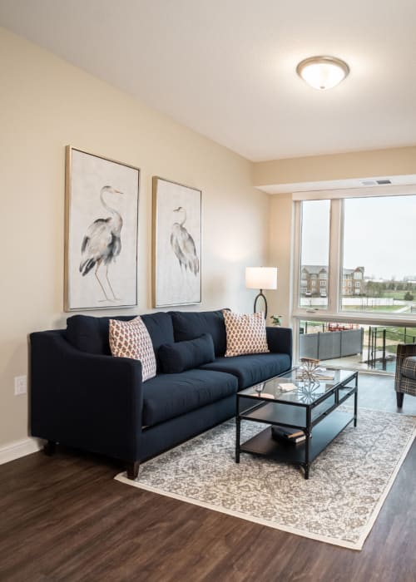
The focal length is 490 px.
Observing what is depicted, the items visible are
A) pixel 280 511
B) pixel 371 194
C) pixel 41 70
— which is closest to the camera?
pixel 280 511

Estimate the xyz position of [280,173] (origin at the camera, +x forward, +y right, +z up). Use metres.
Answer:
(6.23, 0.92, 1.49)

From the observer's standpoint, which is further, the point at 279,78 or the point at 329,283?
the point at 329,283

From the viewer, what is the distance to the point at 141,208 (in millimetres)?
4402

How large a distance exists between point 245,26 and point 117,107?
1.44 metres

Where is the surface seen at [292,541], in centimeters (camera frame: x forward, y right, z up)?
(227, 39, -115)

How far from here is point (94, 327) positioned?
338cm

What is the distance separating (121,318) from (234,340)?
1393 millimetres

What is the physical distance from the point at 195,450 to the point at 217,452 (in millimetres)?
158

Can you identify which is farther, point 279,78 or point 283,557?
point 279,78

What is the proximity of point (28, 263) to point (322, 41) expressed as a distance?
95.2 inches

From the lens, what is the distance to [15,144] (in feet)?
10.5

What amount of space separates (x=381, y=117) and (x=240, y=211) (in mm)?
2062

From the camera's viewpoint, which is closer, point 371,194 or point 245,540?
point 245,540

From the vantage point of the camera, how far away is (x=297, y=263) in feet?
22.7

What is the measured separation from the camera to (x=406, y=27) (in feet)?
9.78

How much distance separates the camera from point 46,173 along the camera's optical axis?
343 cm

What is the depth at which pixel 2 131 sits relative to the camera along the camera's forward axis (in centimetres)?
311

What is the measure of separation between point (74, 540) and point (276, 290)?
5.04m

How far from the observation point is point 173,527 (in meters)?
2.37

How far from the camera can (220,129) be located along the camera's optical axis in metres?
5.06

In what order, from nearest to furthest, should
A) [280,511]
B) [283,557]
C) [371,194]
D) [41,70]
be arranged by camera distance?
1. [283,557]
2. [280,511]
3. [41,70]
4. [371,194]

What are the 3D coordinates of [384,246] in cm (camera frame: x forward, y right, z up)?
(629, 225, 57)
